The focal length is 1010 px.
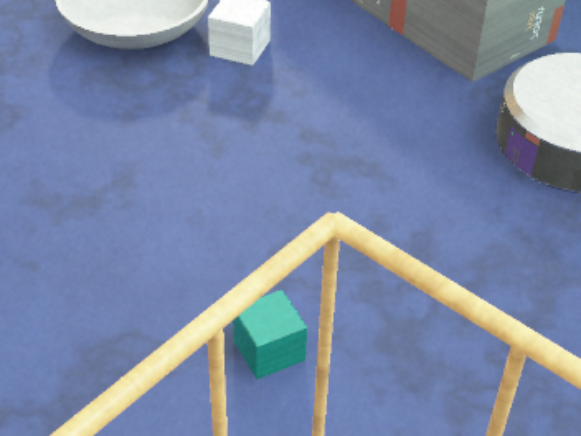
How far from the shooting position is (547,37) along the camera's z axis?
62.8 centimetres

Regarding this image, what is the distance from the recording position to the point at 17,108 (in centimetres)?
57.9

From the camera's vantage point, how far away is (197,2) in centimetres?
63.8

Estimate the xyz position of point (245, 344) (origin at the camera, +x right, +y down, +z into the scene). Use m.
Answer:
(-0.020, 0.056, 0.445)

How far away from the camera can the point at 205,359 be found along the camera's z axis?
0.454 metres

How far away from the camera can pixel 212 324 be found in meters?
0.239

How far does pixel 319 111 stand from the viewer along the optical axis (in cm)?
58.3

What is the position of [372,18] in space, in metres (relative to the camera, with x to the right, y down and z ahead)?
(0.052, -0.128, 0.651)

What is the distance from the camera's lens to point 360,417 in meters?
0.434

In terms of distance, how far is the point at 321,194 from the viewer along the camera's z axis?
0.533m

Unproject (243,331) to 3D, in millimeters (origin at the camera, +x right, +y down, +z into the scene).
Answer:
(-21, 49, 440)

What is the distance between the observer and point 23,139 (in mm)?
560
